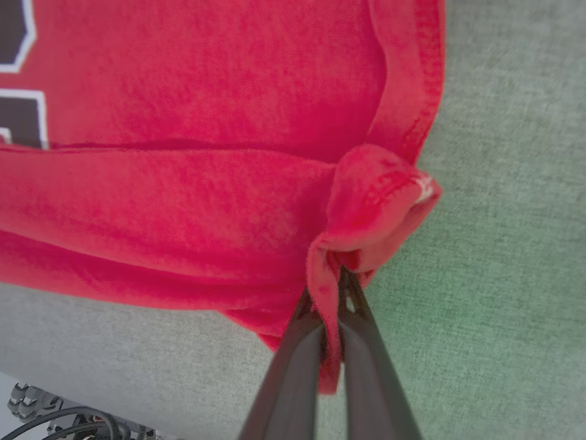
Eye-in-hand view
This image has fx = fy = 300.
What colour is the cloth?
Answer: The cloth is red.
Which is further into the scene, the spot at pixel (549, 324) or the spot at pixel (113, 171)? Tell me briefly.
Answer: The spot at pixel (113, 171), I'd say.
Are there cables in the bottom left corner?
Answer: Yes, dark cables.
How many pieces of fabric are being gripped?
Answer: One piece of fabric is being gripped.
